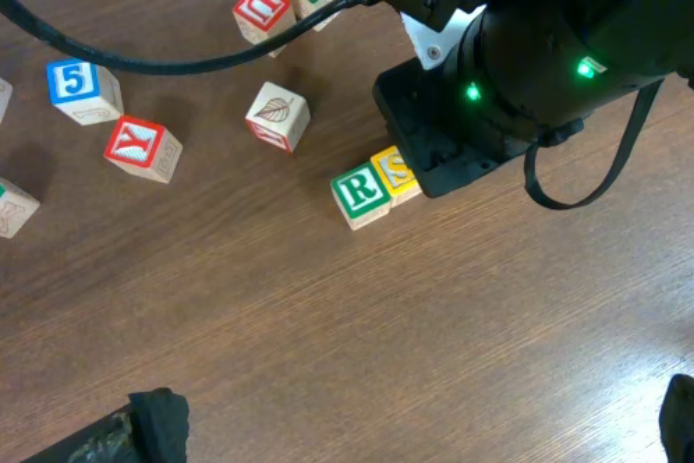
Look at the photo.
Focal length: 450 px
Fingertips to the yellow-faced cube at pixel (402, 186): how far? Answer: 21.5 centimetres
Determine the lateral and vertical displacement of the end effector required to align it with the blue-lettered cube at pixel (82, 84) in the gripper's own frame. Answer: 21.2 centimetres left, 4.2 centimetres up
Should the hand be moved left or right to match up with the green-lettered cube at pixel (358, 187)? Answer: Left
How far is the blue-lettered cube at pixel (82, 84) in front of your fingers, counting only the direction they point? Answer: 23.7 centimetres
